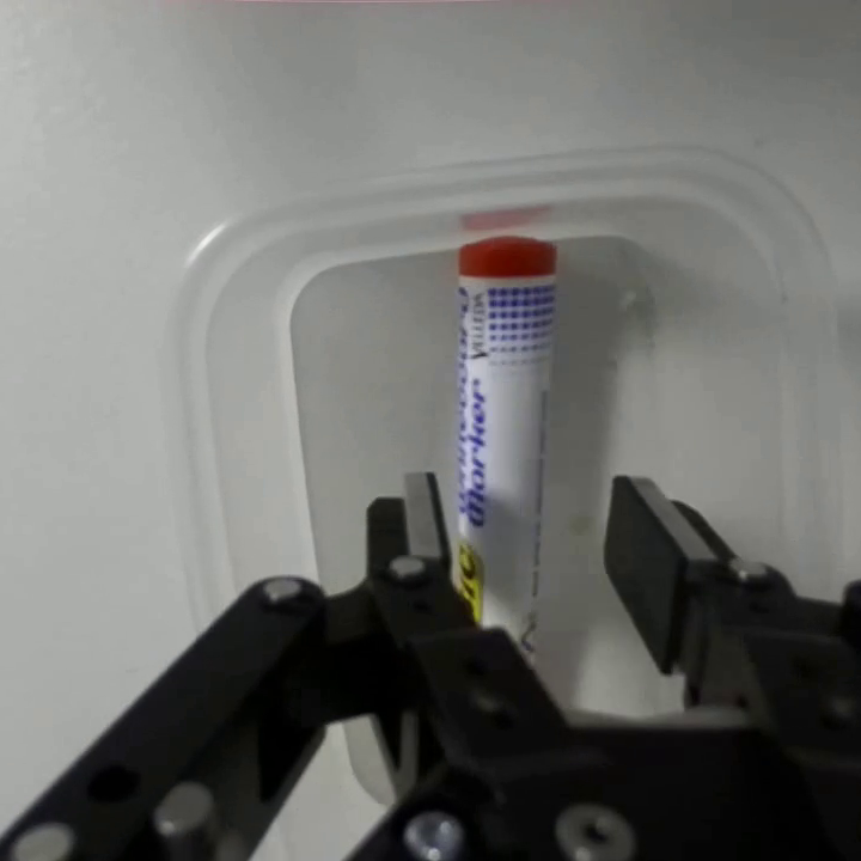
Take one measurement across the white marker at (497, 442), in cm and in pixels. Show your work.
True size ~ 1.8 cm
Endpoints: (457, 442), (544, 444)
Apparent size = sqrt((544 - 457)**2 + (444 - 442)**2) = 87 px
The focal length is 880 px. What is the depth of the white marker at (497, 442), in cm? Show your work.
Depth = focal length * true size / apparent size = 880 * 1.8 / 87 = 18.2 cm
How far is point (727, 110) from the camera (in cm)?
18.7
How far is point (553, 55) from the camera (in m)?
0.18
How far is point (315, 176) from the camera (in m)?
0.19
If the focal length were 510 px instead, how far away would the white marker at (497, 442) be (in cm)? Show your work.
Depth = focal length * true size / apparent size = 510 * 1.8 / 87 = 10.6 cm
